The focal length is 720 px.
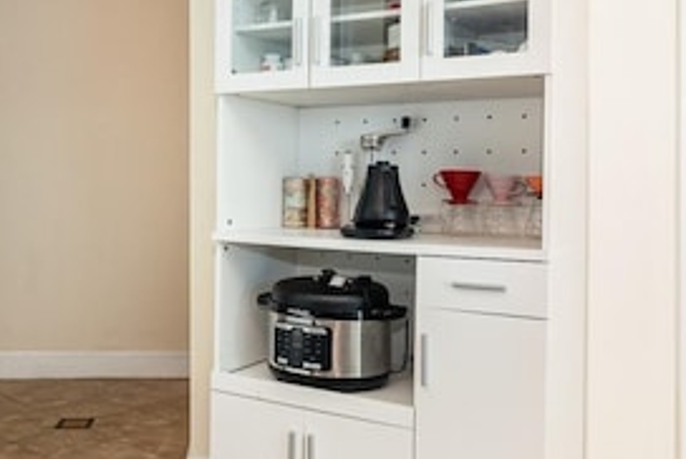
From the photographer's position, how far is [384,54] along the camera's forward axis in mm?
1894

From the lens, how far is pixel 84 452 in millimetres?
2867

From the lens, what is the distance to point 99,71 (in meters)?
3.89

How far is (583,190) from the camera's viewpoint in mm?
1966

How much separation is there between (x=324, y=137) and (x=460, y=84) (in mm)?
620

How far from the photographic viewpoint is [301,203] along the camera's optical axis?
2.29 m

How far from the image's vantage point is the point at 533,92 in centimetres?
201

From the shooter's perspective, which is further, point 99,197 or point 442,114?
point 99,197

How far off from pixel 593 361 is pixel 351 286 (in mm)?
696

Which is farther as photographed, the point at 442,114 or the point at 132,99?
the point at 132,99

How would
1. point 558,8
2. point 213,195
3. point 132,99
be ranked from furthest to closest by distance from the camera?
point 132,99 > point 213,195 > point 558,8

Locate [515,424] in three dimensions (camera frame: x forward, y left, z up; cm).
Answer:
(168, -38, -44)

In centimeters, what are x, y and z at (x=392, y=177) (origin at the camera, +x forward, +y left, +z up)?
(201, -13, 15)

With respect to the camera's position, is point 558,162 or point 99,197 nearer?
point 558,162

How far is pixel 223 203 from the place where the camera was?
209 centimetres

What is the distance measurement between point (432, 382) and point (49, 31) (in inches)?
123

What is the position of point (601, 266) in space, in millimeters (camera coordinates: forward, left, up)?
(2025, -699, -94)

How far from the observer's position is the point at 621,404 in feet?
6.73

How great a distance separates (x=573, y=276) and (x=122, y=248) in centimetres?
279

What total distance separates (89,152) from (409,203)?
236 centimetres

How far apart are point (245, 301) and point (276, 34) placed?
801 mm

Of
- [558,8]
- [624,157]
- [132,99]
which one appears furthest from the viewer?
[132,99]

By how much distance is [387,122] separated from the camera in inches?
89.3
